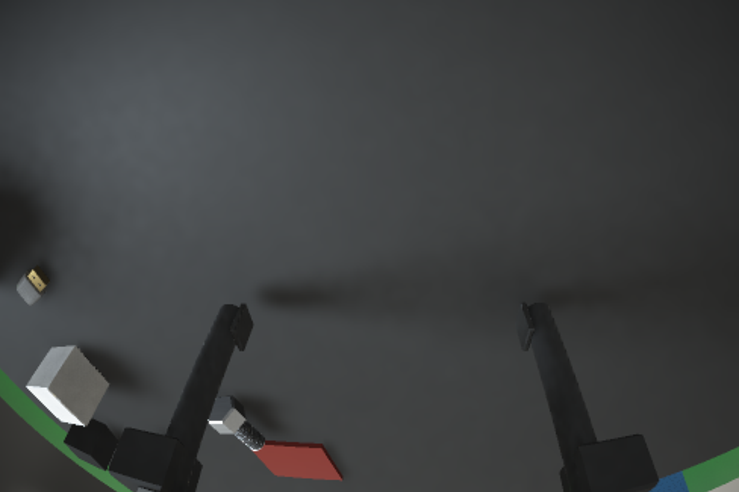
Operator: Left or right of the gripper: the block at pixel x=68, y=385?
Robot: Left.
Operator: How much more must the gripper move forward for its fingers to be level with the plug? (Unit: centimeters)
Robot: 0.5 cm.
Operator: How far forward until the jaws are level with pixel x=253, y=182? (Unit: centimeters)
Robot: 0.9 cm.
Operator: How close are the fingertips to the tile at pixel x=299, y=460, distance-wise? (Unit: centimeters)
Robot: 15.9 cm.
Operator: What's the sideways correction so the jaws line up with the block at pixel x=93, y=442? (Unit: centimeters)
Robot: Left by 26.2 cm.
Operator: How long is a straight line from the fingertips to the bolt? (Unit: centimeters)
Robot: 11.5 cm.
